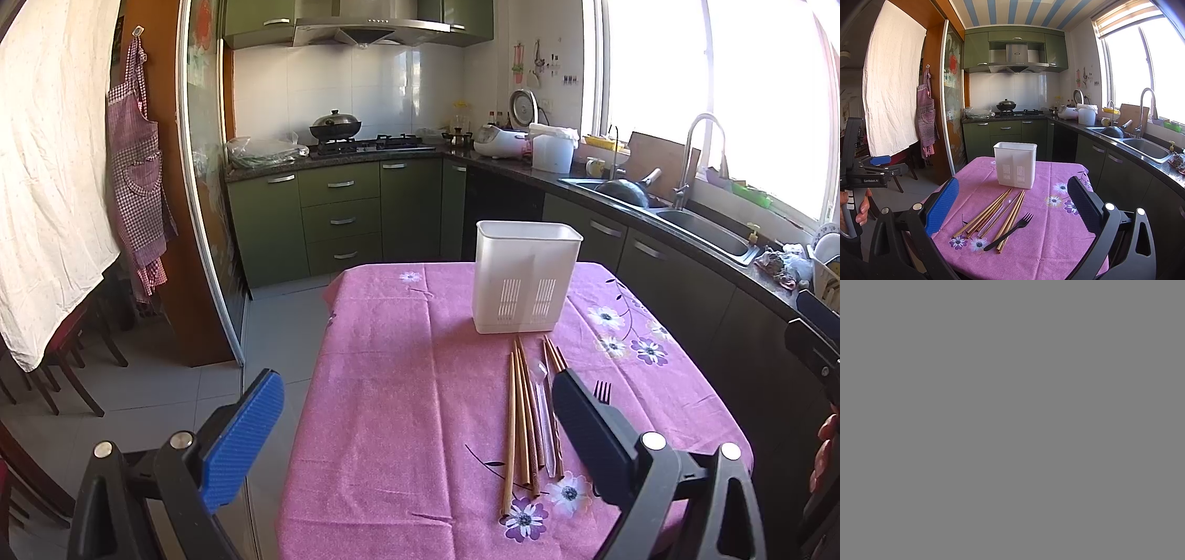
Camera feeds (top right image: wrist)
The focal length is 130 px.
Operator: The point at <913, 117> or the holder at <1015, 164>: which one is farther away from the camera?
Robot: the point at <913, 117>
Operator: Which is nearer in depth, the point at <1048, 234> or the point at <1110, 69>?
Robot: the point at <1048, 234>
Operator: In this picture, how far from the camera is the fork at <1010, 231>? No need to be exact.
Robot: 287 mm
Operator: Tell me the distance from the camera to the point at <979, 66>. No need to be exact.
Robot: 1802 mm
Operator: please estimate depth for the point at <1009, 101>
No need to be exact.
Robot: 2046 mm
Operator: Find the real distance, not the image one, between the point at <1110, 69> and the fork at <1010, 231>. No need to be exact.
Robot: 1932 mm
